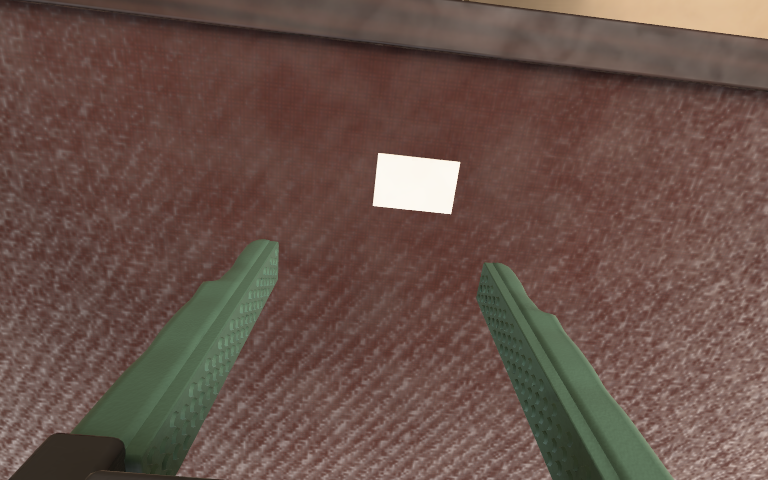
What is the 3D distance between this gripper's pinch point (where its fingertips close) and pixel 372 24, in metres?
0.173

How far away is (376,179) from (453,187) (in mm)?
57

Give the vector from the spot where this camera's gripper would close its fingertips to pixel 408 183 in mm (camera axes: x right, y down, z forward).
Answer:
(20, -54, 140)

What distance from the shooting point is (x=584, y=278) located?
0.338 m

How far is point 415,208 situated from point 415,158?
38mm

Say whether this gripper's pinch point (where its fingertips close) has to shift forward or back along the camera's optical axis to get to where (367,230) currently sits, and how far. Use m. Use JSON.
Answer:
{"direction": "forward", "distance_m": 0.155}

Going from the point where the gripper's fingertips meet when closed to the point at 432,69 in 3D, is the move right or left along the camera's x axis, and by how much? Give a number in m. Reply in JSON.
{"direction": "right", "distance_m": 0.034}

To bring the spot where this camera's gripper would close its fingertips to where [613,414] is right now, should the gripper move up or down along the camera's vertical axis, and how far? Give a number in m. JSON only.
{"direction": "down", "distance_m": 0.026}

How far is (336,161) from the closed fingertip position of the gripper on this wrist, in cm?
15.6

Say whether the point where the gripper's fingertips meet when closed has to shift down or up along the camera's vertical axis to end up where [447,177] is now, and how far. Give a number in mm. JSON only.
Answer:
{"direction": "up", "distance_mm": 58}

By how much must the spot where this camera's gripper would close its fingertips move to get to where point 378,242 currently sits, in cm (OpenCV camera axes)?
(-0.3, -1.0, 15.9)

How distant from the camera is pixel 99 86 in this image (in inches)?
11.19

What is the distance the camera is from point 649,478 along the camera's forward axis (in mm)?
76

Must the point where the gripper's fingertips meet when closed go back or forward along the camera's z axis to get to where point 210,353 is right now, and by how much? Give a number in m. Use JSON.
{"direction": "back", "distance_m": 0.069}

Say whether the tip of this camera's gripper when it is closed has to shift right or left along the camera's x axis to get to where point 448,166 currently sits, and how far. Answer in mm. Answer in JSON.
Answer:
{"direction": "right", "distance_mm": 48}

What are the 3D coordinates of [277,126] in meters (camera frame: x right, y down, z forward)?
(-0.075, -0.080, 0.294)

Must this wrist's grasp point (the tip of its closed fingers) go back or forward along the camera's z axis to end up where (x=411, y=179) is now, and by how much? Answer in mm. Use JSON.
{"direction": "forward", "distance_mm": 139}

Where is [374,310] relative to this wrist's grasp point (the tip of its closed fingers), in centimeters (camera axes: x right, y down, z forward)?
(-0.6, 4.7, 18.1)

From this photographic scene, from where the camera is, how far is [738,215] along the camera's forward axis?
0.319 m

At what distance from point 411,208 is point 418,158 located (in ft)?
0.124
